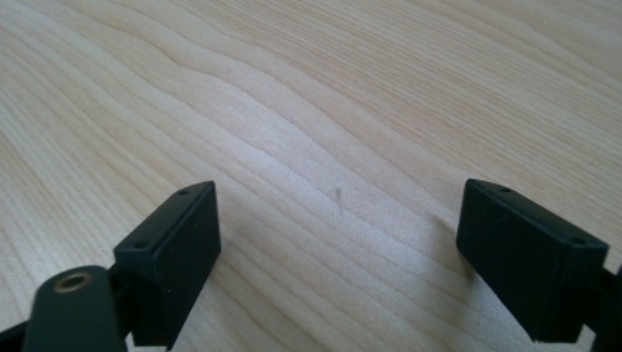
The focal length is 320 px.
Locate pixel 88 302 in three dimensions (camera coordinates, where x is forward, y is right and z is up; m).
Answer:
(0.050, -0.035, -0.020)

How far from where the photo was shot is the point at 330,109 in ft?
0.430

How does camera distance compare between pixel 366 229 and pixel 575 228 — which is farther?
pixel 366 229

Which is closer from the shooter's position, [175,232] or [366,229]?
[175,232]

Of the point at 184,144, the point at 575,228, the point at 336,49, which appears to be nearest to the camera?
the point at 575,228

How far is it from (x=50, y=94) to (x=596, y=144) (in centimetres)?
22.3

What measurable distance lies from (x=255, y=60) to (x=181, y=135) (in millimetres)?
49

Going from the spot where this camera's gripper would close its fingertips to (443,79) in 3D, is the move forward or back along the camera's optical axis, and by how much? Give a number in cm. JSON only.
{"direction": "forward", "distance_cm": 2.7}

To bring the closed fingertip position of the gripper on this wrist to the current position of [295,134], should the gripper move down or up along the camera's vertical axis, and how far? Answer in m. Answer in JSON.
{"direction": "up", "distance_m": 0.023}

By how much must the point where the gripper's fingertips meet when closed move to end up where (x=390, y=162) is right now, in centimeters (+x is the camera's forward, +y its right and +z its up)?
(0.6, 2.1, 1.2)

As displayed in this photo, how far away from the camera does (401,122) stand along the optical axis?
0.419 ft

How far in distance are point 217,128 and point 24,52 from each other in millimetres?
106

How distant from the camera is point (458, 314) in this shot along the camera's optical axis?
0.305 feet

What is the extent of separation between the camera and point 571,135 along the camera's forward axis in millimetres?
125

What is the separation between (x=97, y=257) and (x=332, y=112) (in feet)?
0.319

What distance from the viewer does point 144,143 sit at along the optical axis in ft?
0.402

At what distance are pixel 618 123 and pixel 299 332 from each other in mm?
148

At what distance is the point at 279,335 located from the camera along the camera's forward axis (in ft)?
0.296

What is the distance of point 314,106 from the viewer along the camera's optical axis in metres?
0.132

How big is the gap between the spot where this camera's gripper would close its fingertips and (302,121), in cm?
3.4

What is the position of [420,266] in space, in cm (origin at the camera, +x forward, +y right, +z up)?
(10.0, 3.4, -2.8)

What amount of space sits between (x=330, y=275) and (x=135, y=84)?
0.115 m

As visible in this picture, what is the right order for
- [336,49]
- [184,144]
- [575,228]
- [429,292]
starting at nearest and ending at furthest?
[575,228]
[429,292]
[184,144]
[336,49]

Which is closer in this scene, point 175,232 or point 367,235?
point 175,232

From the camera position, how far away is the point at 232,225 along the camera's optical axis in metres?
0.106

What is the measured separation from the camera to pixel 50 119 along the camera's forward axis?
0.128 metres

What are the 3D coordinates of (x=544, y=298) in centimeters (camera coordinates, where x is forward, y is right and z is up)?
(6.0, 4.5, -2.3)
